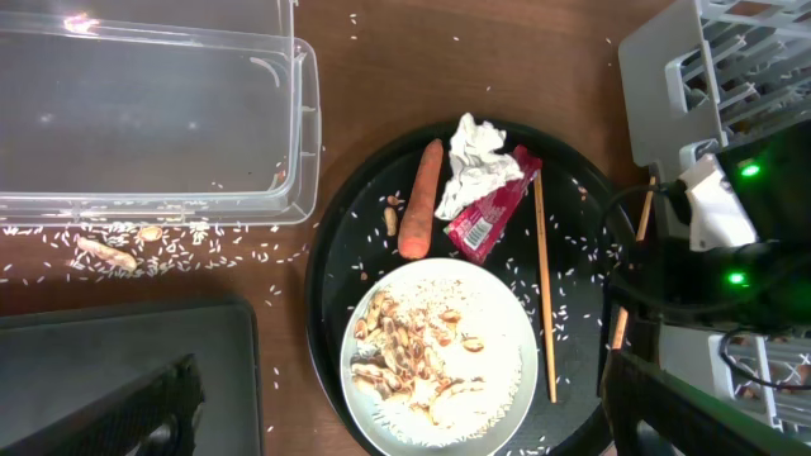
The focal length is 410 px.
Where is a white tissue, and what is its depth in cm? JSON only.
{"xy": [485, 170], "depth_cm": 40.7}
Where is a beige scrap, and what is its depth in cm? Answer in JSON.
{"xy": [119, 259], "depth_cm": 35.3}
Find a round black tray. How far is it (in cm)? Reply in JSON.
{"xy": [352, 247], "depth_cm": 39.4}
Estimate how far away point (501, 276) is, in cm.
42.0
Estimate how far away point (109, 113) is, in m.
0.369
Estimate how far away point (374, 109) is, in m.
0.429
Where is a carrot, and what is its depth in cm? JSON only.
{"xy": [418, 219], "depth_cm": 38.5}
